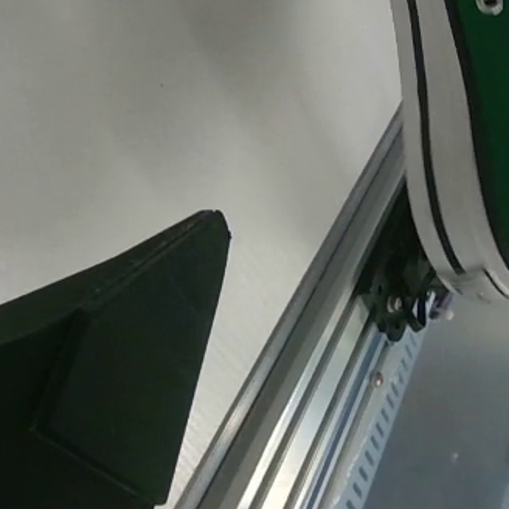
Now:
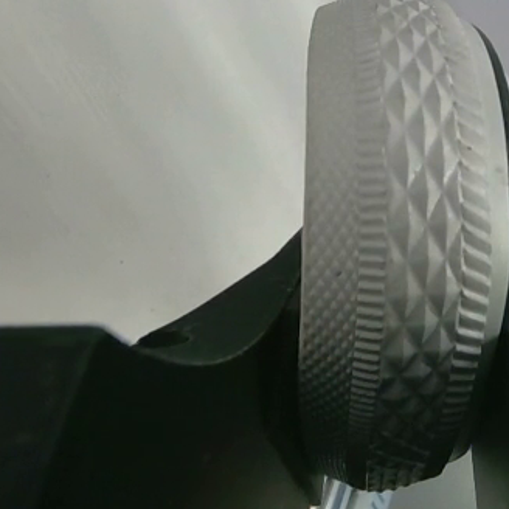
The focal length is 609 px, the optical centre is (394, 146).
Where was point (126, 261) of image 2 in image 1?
[172, 81]
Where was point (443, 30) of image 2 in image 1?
moved
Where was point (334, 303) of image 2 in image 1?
moved
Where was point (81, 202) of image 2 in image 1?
[122, 2]
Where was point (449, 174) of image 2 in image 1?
moved
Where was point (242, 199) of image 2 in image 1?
[303, 27]
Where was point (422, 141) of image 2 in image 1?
moved
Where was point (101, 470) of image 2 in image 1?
on the gripper
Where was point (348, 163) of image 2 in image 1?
moved
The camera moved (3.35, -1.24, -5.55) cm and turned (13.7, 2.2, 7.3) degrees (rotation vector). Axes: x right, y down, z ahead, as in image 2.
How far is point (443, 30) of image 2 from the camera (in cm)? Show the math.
Match in image 1: it moved, so can't triangulate
Estimated depth ≈ 9.1 cm
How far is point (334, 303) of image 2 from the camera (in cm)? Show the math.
Match in image 1: it moved, so can't triangulate
Estimated depth ≈ 7.5 cm
